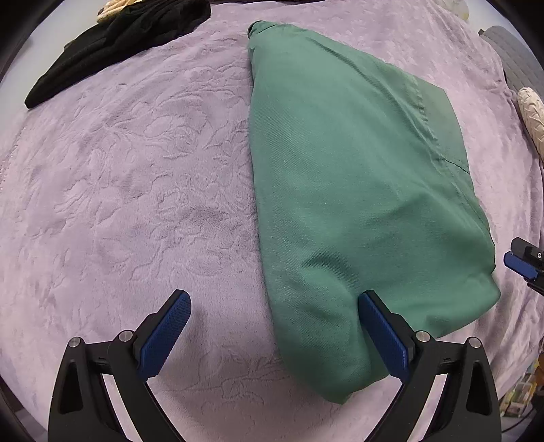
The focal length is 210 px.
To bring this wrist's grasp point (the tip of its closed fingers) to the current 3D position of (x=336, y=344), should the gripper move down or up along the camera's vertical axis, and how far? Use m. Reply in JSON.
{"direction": "down", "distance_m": 0.026}

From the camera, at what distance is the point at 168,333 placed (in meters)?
0.084

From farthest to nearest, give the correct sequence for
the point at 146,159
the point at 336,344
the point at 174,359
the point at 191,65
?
the point at 191,65
the point at 146,159
the point at 174,359
the point at 336,344

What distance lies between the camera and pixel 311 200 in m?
0.110

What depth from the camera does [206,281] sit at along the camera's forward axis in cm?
14.0

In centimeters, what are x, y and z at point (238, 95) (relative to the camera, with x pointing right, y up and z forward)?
(-3.4, 13.3, 17.2)

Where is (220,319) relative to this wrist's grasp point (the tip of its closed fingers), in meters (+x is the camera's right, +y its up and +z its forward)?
(-0.037, -0.027, 0.004)

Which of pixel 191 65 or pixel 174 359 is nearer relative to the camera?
pixel 174 359

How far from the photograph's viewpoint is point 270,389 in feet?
0.414

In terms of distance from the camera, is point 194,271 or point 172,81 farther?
point 172,81

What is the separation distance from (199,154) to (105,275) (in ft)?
0.419

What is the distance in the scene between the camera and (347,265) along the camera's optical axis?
0.364ft

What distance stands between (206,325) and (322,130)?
0.496 feet

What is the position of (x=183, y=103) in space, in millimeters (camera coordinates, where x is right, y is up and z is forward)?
(-89, 126, 165)

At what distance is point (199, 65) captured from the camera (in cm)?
17.9

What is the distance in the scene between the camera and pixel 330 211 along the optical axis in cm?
11.0

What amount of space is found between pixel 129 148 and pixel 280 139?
0.142m

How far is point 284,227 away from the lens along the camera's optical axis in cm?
10.9

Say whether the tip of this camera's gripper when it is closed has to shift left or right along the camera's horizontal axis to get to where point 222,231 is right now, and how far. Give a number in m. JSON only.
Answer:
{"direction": "left", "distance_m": 0.037}

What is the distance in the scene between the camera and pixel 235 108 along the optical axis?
0.168 meters

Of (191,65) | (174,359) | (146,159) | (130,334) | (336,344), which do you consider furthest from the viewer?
(191,65)

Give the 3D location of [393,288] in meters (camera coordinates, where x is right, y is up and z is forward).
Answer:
(0.082, -0.039, 0.122)

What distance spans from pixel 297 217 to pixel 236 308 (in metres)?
0.079

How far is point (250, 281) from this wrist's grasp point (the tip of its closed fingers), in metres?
0.021

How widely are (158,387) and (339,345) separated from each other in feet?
0.465

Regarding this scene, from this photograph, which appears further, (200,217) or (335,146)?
(200,217)

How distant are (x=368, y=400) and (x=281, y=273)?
5.42 inches
